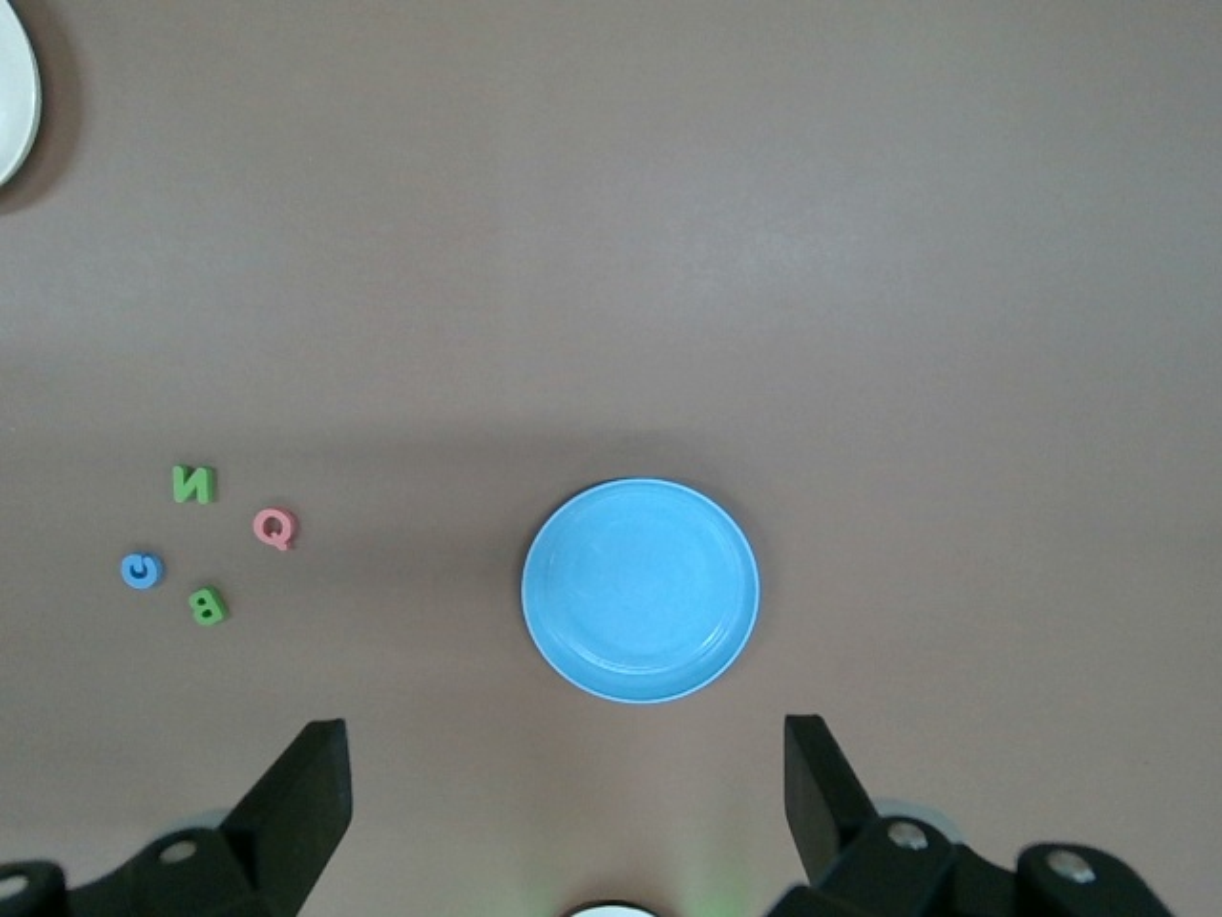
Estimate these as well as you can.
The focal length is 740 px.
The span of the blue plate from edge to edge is 19.7 cm.
